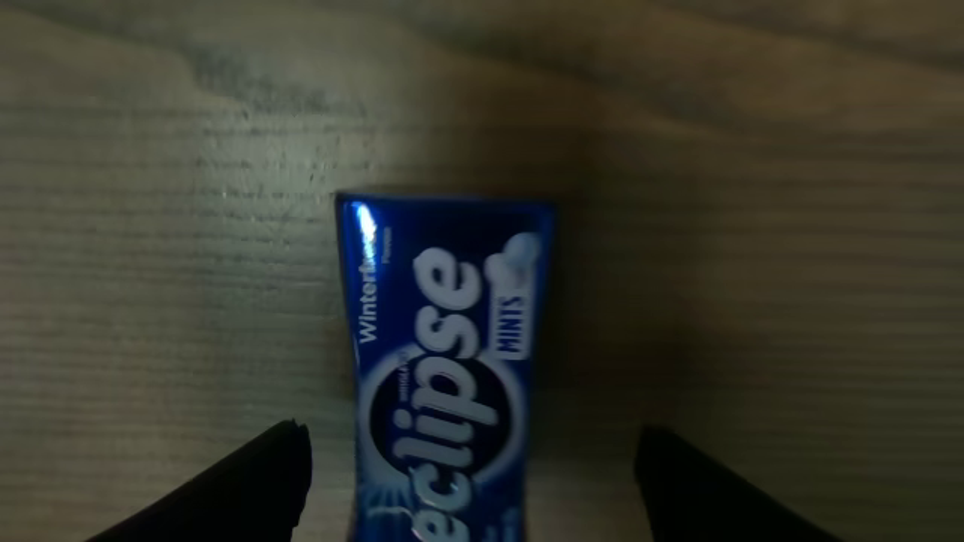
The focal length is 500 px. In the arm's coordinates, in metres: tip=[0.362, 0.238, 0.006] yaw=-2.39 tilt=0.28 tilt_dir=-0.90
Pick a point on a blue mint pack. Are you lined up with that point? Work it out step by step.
Blue mint pack: pixel (448, 375)
Spot straight below the gripper: (480, 427)
Offset right in the image ≈ -0.006 m
Offset up in the image ≈ 0.014 m
Image right, in the arm's axes = (cos(yaw), sin(yaw)) = (cos(-2.39), sin(-2.39)) = (-0.731, -0.683)
Image up, in the arm's axes = (-sin(yaw), cos(yaw)) = (0.683, -0.731)
Move = offset right × image right + offset up × image up = -0.006 × (-0.731, -0.683) + 0.014 × (0.683, -0.731) = (0.014, -0.006) m
Goal = tip + move = (0.362, 0.238) + (0.014, -0.006) = (0.376, 0.232) m
Length of the move = √(0.014² + (-0.006)²) = 0.015 m
Lined up (within 0.02 m)? 0.015 < 0.02, so yes
